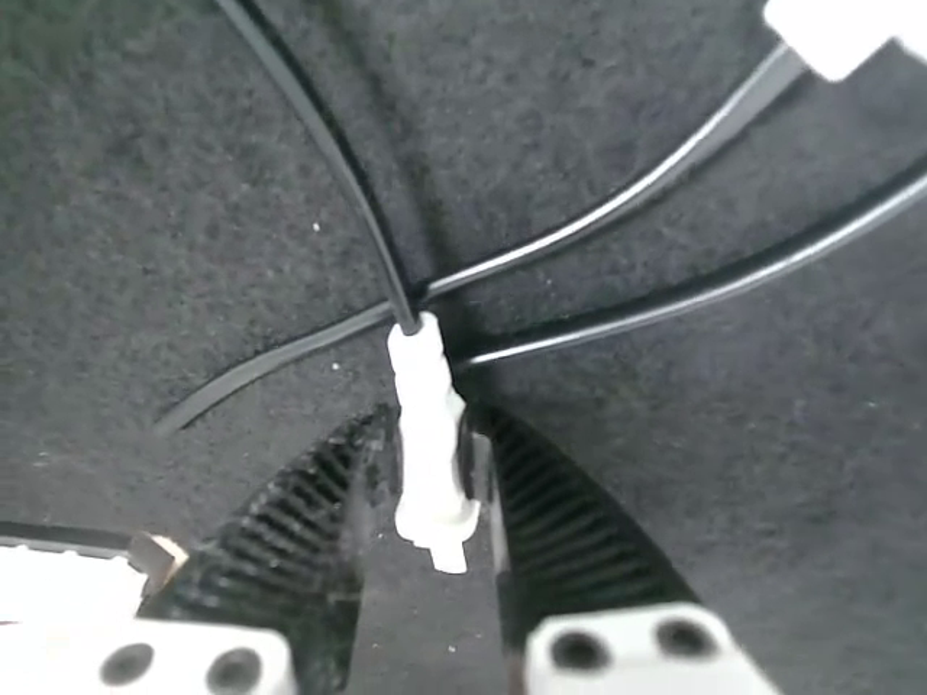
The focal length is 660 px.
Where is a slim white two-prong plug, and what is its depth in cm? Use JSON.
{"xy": [429, 442], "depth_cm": 11.7}
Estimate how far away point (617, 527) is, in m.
0.096
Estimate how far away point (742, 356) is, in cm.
10.8
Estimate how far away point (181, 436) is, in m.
0.143
